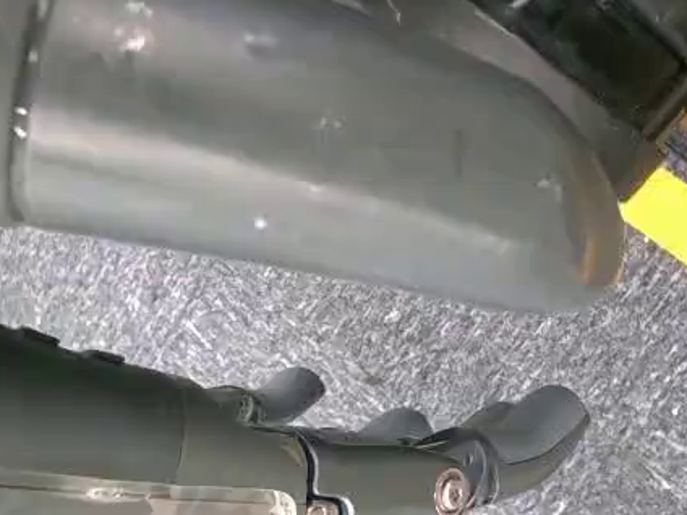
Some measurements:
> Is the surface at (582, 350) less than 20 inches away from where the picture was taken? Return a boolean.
false
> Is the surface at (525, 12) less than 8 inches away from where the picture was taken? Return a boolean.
true
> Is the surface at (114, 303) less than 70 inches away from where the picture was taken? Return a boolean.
true
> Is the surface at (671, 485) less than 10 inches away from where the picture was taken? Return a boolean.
false
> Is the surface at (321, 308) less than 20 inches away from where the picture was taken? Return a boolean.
false
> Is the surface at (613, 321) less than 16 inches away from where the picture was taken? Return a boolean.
false
